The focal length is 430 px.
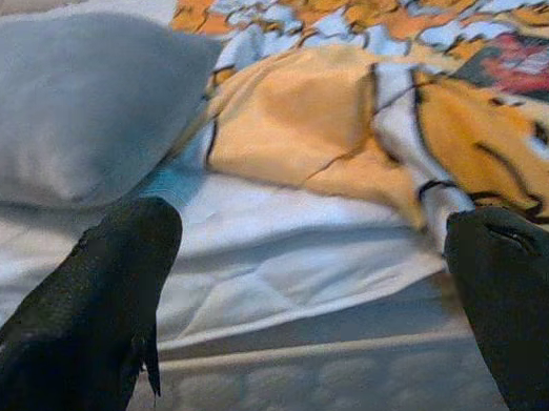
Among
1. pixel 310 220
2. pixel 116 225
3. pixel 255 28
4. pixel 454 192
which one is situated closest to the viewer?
pixel 116 225

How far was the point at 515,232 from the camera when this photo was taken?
7.9 centimetres

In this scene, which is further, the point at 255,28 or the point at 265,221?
the point at 255,28

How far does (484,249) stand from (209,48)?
1.460 feet

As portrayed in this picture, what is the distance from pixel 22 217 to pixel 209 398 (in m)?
0.25

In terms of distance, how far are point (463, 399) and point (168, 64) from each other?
442 millimetres

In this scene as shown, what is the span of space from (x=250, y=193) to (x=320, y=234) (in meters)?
0.08

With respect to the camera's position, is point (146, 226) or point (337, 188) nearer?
point (146, 226)

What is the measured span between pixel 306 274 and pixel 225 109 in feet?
0.64

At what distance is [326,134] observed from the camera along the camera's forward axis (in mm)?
400

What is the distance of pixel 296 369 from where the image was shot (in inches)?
15.59

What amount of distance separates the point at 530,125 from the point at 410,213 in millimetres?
115

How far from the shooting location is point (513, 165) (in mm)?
305

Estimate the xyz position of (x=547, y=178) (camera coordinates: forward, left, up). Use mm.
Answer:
(304, -192, 19)

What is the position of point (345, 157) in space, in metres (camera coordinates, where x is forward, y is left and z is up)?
(0.390, -0.064, 0.043)

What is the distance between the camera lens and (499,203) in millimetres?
307

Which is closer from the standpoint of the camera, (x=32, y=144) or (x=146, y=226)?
(x=146, y=226)

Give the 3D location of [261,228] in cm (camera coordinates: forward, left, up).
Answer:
(37.4, 1.1, -2.0)

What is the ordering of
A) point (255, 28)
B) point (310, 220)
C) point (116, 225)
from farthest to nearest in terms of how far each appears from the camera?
point (255, 28), point (310, 220), point (116, 225)

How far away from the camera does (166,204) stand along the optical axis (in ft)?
0.33

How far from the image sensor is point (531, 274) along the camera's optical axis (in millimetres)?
71

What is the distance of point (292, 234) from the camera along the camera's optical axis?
369mm

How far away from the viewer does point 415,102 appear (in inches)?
13.03
